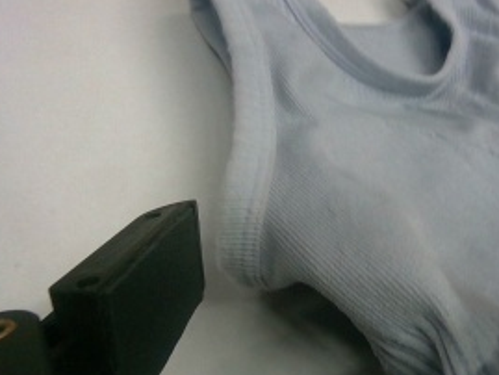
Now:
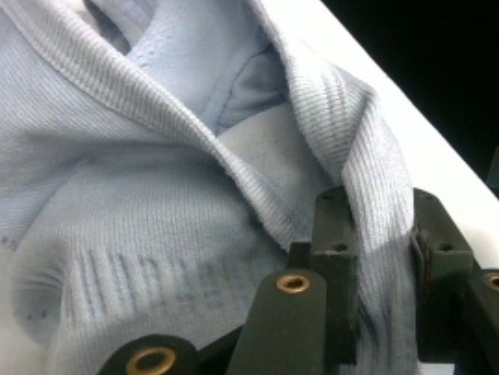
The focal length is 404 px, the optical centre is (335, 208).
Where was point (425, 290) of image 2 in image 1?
on the gripper
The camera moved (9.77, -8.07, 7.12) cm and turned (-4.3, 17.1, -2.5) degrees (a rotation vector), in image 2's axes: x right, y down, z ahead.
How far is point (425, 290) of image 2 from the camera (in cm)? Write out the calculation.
In image 1: it moves with the camera, so can't triangulate
Depth by eye ≈ 8.2 cm
